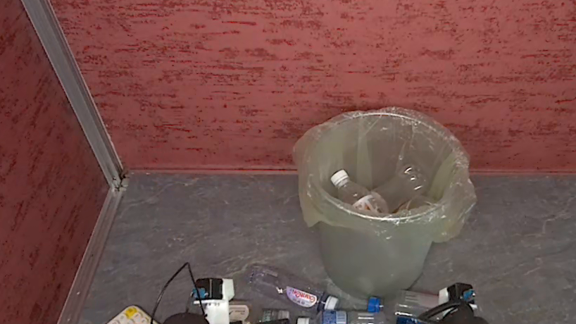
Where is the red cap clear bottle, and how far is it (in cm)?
(408, 187), 96.5 cm
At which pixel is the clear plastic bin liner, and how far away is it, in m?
(381, 163), 1.014 m
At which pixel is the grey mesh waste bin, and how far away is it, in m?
(380, 189), 1.030 m
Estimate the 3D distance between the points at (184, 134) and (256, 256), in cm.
34.7
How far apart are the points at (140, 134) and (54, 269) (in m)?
0.36
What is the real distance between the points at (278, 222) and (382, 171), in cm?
27.5
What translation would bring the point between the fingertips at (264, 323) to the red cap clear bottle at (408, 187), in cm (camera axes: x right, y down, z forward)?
25.1, -23.0, 14.6
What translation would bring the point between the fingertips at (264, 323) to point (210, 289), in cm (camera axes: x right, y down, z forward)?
-6.1, -6.8, -10.7
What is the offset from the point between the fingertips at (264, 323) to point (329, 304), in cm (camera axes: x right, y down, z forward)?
10.3, -0.7, 14.6
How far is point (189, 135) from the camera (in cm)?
119.2
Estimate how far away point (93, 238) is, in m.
1.18
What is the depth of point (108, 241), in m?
1.13
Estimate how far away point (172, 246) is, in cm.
110.7
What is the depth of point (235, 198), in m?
1.20
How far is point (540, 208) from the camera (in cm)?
118.3
